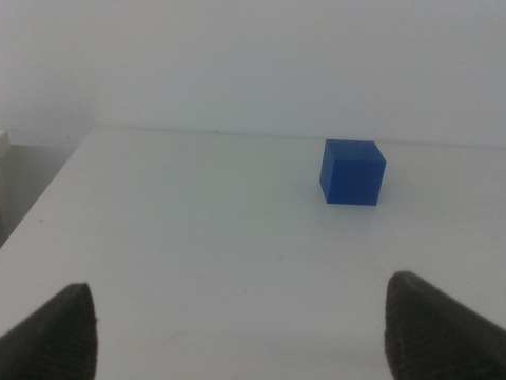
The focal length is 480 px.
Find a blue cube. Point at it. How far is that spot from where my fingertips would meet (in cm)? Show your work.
Where the fingertips would meet: pixel (249, 307), depth ≈ 11.9 cm
Blue cube: pixel (353, 171), depth ≈ 46.7 cm
Ahead = object depth - fingertip depth = 46.7 - 11.9 = 34.8 cm
Right of the fingertips ≈ 11.2 cm
Down from the fingertips ≈ -4.9 cm
Distance = √(ahead² + right² + down²) = √(34.8² + 11.2² + (-4.9)²) = 36.9 cm
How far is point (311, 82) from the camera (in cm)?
60.3
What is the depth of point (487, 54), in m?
0.571
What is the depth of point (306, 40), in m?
0.576
